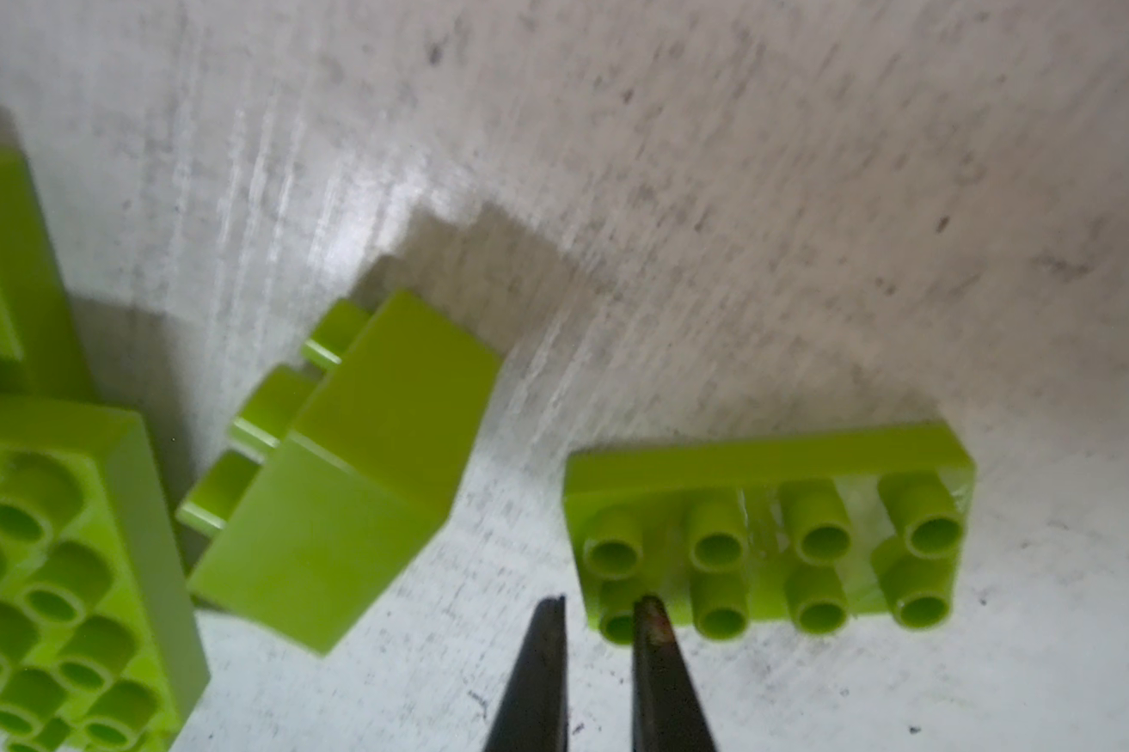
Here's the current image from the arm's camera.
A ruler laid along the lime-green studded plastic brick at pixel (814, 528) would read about 6.2 cm.
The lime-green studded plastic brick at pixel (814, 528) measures 3.0 cm across.
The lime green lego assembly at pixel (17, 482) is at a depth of 7.9 cm.
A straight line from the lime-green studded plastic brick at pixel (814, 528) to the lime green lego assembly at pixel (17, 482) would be 11.7 cm long.
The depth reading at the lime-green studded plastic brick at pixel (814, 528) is 9.4 cm.
